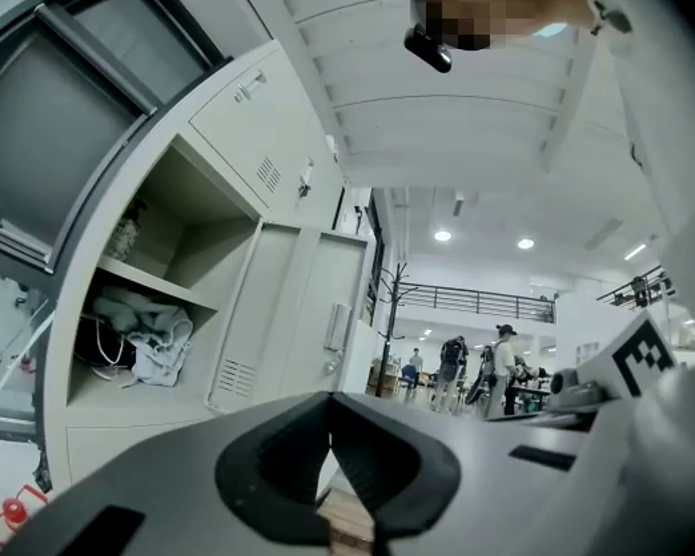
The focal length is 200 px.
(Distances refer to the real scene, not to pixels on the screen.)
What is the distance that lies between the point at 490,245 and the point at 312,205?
267.49 inches

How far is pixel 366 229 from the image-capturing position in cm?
127.3

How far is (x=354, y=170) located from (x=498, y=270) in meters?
6.666

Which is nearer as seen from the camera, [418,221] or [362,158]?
[362,158]

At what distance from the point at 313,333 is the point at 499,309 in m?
7.446

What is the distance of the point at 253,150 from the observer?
370 mm

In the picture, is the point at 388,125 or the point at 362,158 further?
the point at 362,158

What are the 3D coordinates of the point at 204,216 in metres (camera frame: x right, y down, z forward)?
(-0.391, -0.181, 0.468)

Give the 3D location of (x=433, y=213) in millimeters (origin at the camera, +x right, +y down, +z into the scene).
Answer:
(2374, -1787, 5353)

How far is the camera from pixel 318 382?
1.082 feet

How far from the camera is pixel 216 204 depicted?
397 mm

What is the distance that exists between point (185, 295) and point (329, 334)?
0.930 feet

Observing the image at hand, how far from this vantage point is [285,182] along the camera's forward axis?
1.602 feet

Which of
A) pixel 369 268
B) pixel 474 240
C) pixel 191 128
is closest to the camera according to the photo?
pixel 191 128

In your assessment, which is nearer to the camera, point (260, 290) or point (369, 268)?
point (260, 290)

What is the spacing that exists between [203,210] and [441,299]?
691.5 centimetres

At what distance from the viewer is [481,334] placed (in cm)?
582.2

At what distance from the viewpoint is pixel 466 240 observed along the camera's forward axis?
19.101 ft

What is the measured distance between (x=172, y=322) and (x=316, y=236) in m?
0.385

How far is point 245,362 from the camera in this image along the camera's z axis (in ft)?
1.068

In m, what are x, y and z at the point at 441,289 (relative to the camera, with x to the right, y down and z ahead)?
(3.124, 0.342, 6.490)

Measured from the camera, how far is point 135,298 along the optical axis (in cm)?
30.6

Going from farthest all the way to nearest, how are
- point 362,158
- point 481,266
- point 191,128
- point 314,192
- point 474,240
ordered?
point 481,266 > point 474,240 > point 362,158 > point 314,192 > point 191,128
